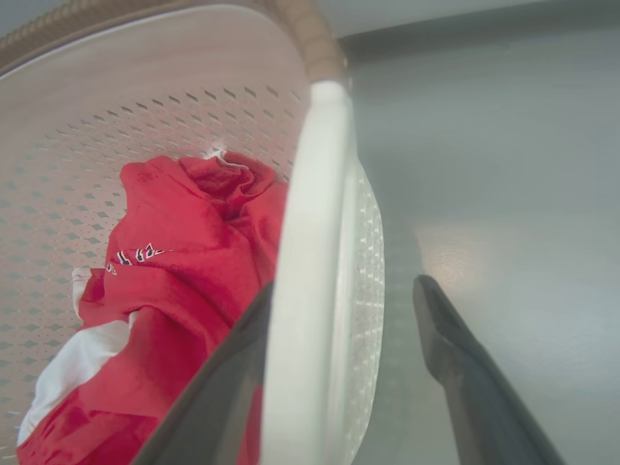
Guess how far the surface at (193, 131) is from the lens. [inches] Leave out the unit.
8
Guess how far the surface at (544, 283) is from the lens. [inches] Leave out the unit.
6
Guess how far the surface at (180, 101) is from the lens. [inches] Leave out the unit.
8
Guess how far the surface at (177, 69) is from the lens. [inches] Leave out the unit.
7
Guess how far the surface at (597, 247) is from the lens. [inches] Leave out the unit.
6
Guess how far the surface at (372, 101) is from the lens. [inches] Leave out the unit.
9
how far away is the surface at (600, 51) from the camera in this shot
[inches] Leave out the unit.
7
